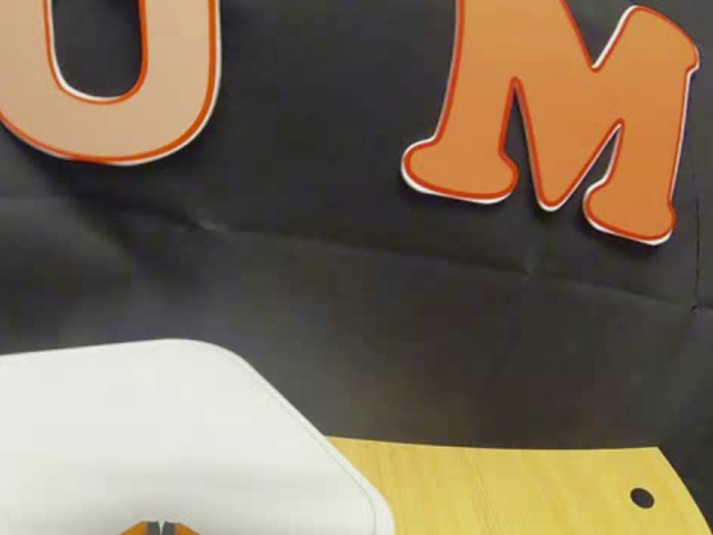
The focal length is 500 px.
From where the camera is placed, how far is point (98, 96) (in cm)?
42.9

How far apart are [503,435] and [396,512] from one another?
0.23 m

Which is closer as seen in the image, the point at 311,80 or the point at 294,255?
the point at 311,80

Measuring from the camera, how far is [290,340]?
584mm

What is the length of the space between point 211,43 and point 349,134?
166 mm

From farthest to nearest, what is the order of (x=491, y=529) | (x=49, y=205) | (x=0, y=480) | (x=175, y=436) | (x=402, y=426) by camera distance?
(x=402, y=426), (x=491, y=529), (x=49, y=205), (x=175, y=436), (x=0, y=480)

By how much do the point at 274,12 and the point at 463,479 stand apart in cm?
68.8

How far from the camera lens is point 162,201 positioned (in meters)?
0.49

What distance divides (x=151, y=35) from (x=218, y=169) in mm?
171

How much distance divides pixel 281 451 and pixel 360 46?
407mm

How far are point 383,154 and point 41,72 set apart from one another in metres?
0.38

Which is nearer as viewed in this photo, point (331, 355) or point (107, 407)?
point (107, 407)

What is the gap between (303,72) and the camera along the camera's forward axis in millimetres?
445

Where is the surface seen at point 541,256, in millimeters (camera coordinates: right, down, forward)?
(226, -17, 556)

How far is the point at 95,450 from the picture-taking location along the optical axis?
18.8cm

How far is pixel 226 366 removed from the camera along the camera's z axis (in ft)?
0.96

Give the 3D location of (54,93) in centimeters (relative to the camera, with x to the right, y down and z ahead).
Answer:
(-30.1, -22.3, 41.9)

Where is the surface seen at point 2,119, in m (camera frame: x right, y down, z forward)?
(-0.378, -0.206, 0.422)

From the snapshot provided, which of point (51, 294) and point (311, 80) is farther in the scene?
point (51, 294)

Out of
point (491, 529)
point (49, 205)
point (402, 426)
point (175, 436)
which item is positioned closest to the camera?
point (175, 436)

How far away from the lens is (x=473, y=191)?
51.0 centimetres

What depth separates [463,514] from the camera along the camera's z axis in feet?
1.88

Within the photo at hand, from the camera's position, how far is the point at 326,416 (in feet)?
2.15
